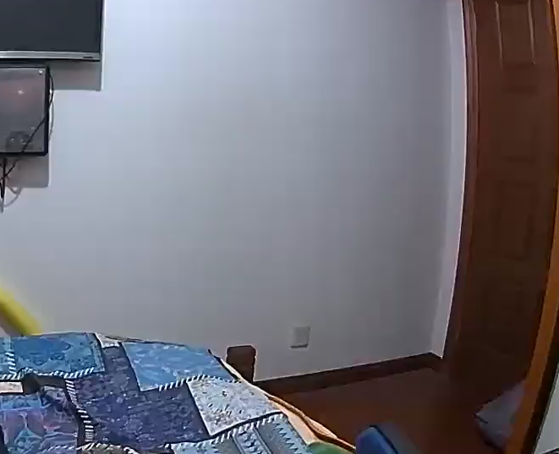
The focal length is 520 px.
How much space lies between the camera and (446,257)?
8.446 ft

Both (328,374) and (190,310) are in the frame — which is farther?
(328,374)

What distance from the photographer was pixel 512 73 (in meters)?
2.158

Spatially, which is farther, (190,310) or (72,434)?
(190,310)

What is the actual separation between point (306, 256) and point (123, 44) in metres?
1.088

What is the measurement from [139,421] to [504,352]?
192.2 cm

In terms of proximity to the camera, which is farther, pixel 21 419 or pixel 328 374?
pixel 328 374

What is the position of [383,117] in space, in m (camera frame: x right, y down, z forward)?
(0.479, -0.486, 2.266)

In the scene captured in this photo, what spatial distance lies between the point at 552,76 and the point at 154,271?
1852mm

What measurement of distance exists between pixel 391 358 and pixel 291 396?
24.45 inches

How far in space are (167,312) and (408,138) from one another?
1347 millimetres

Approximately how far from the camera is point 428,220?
2.501m

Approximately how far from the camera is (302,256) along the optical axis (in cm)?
212.5

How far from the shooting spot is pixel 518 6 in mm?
2070

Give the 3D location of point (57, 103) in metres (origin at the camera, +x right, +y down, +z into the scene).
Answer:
(-0.697, -0.416, 1.547)

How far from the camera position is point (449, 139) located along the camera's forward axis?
251.8 centimetres

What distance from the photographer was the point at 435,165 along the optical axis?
2480mm

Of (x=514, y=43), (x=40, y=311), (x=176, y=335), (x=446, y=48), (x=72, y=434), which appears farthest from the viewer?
(x=446, y=48)

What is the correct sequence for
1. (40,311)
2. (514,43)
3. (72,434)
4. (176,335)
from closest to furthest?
(72,434)
(40,311)
(176,335)
(514,43)

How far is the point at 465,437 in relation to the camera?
188.9 cm

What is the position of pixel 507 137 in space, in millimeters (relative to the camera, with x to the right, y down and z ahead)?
(1071, -419, 2216)

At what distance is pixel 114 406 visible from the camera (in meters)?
0.821

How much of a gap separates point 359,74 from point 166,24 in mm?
871
